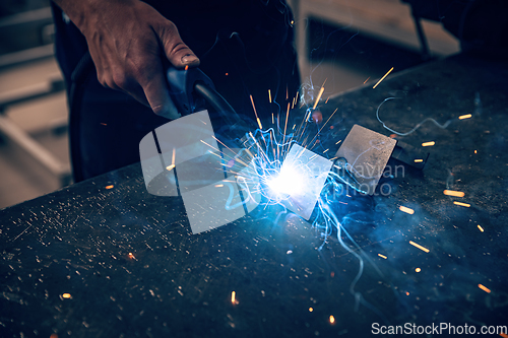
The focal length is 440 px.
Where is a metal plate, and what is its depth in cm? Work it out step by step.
Location: (365, 156)
Edges: (364, 191), (366, 128)
Span in the image = √((366 - 364)² + (191 - 128)²) = 63 px
True span ≈ 7.8 cm
Distance from the camera = focal length · true span / span in the image = 440 · 7.8 / 63 = 54.5 cm
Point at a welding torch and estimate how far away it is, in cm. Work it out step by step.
Location: (201, 98)
Edges: (166, 72), (247, 130)
Span in the image = √((247 - 166)² + (130 - 72)²) = 100 px
True span ≈ 13.3 cm
Distance from the camera = focal length · true span / span in the image = 440 · 13.3 / 100 = 58.5 cm
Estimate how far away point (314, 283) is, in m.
0.46
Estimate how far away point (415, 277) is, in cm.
46.0
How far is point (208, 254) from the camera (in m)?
0.49
